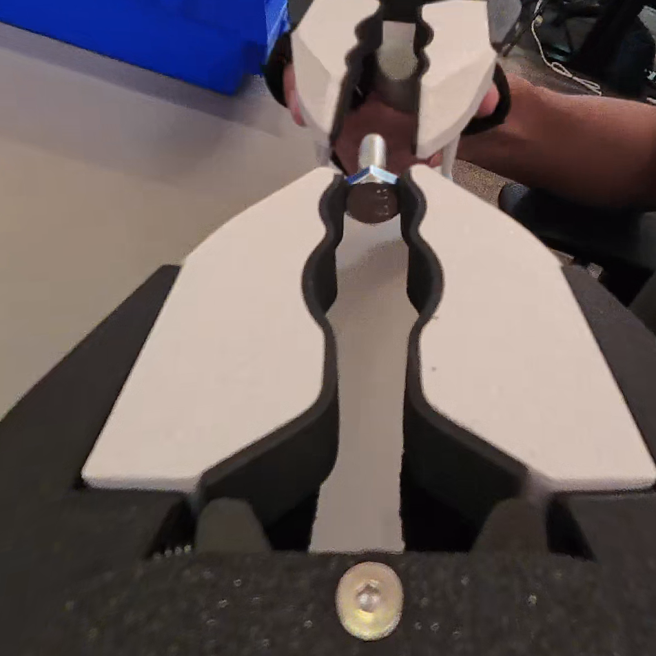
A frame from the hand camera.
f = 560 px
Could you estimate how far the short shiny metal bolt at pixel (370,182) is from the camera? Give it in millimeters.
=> 127 mm
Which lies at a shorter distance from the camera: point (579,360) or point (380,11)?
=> point (579,360)
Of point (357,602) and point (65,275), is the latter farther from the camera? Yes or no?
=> yes
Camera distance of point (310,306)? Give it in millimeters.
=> 89 mm
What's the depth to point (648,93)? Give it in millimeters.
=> 2800 mm
